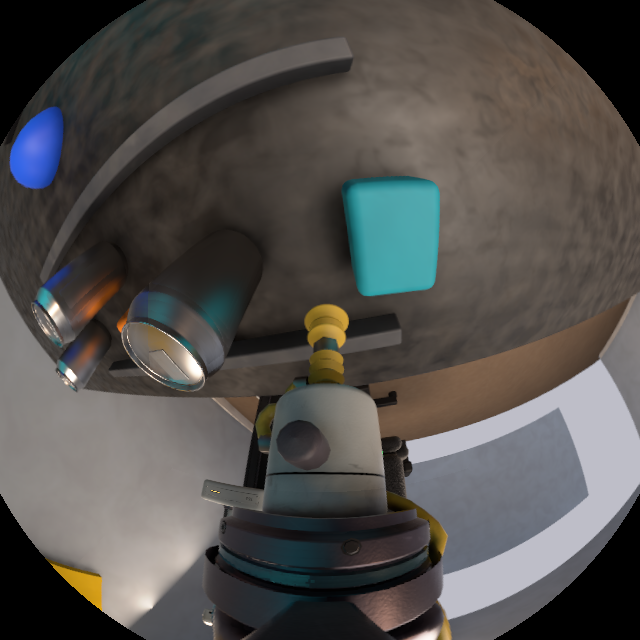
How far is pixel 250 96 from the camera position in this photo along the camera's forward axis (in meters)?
0.093

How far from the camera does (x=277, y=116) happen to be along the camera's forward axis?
4.27 inches

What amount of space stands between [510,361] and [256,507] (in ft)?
7.234

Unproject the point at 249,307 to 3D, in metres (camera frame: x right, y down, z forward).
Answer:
(-0.074, -0.013, 0.221)

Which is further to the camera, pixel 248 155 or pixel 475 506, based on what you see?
pixel 475 506

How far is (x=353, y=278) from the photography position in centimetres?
19.7

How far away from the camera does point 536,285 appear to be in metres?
0.184

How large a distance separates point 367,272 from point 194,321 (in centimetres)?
10.6

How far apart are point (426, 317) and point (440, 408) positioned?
225.7cm

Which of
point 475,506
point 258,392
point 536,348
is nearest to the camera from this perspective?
point 258,392

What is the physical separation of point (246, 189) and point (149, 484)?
1.651 m

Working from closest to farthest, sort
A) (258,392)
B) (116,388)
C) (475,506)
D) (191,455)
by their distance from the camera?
(258,392), (116,388), (191,455), (475,506)

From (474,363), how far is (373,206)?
1.872 metres

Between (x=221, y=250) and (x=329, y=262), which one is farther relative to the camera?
(x=329, y=262)

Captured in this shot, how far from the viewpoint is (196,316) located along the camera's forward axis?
0.091m

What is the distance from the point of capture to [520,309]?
0.210m

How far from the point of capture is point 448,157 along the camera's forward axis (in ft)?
0.392

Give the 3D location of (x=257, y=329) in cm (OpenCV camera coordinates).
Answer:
(-7.1, 1.1, 24.1)

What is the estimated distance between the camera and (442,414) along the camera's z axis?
6.686ft

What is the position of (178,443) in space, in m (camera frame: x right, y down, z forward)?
(-1.023, 0.893, 1.178)

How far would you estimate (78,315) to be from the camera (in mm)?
112

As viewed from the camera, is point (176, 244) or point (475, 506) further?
point (475, 506)

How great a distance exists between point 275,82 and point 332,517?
214 millimetres
